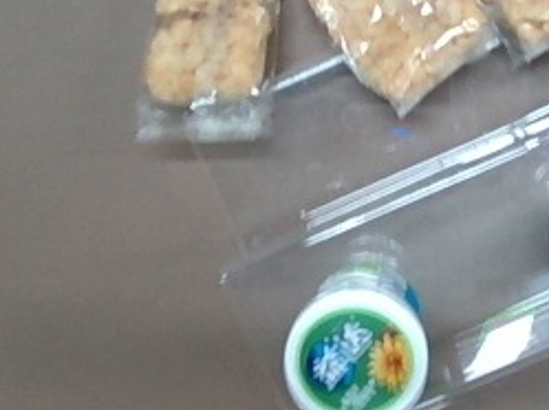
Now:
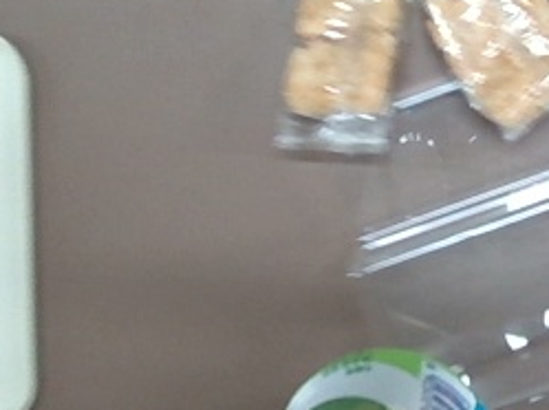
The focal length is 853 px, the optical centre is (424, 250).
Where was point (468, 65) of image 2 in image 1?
[350, 34]
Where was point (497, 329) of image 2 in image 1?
hidden
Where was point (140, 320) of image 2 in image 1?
[7, 353]
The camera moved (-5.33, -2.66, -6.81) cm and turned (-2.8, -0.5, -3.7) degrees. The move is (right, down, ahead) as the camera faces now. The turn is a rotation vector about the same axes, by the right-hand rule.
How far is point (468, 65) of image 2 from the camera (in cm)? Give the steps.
In image 1: (350, 34)
Lens distortion: small
Without the rotation = (350, 34) rotated by (2.8, 0.5, 3.7) degrees = (372, -15)
Parallax in x = 372 − 468 = -96 px
Pixels from centre = 372 − 424 = -52 px
Depth = (focal length × move right − pixels from centre × move ahead) / parallax = (853 × (-5.33) − (-52) × (-6.81)) / (-96) = (-4546.49 − 354.12) / (-96) = -4900.61 / (-96) = 51.0 cm
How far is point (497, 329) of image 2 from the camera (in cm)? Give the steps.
In image 1: hidden, so can't triangulate
Depth ≈ 56.5 cm
